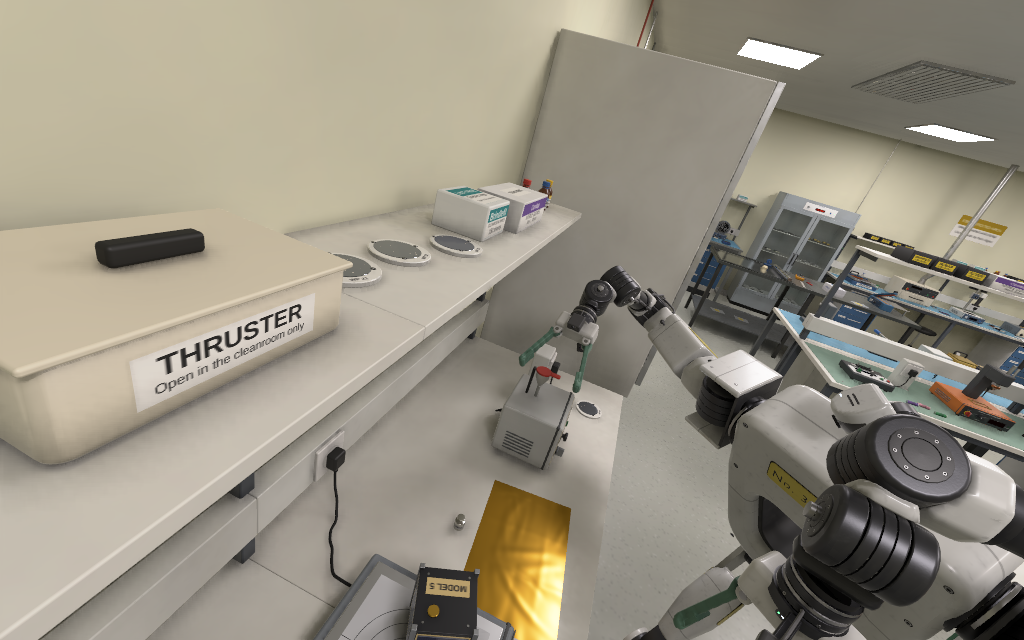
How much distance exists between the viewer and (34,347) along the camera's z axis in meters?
0.217

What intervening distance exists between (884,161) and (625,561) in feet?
22.657

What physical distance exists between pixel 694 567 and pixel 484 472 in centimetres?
159.9

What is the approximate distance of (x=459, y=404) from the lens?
1.395 m

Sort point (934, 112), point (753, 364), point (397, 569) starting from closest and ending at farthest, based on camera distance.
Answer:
point (397, 569) < point (753, 364) < point (934, 112)

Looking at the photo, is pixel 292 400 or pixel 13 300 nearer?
pixel 13 300

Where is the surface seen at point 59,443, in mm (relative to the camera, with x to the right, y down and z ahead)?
(-254, 69, 235)

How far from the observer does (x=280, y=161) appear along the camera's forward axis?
22.94 inches

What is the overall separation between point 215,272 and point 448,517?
0.857 metres

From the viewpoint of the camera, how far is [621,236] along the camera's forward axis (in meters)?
1.626

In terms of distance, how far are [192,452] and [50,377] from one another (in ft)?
0.278

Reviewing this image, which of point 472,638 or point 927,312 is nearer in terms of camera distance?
point 472,638

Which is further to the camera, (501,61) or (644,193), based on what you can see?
(644,193)

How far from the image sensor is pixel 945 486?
1.151 feet

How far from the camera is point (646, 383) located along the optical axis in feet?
12.031

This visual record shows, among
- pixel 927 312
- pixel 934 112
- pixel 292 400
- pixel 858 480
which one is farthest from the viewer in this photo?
pixel 927 312

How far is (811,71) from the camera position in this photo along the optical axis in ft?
12.690

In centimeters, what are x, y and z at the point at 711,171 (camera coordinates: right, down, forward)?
(69.5, -51.8, 145.7)

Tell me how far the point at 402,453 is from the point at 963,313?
26.153 ft

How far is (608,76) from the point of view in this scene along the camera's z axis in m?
1.454

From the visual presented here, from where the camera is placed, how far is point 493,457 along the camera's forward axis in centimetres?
122.3

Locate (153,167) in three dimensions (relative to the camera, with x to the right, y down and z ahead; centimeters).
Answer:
(-37.5, -16.0, 43.8)

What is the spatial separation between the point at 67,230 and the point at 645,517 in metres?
2.544
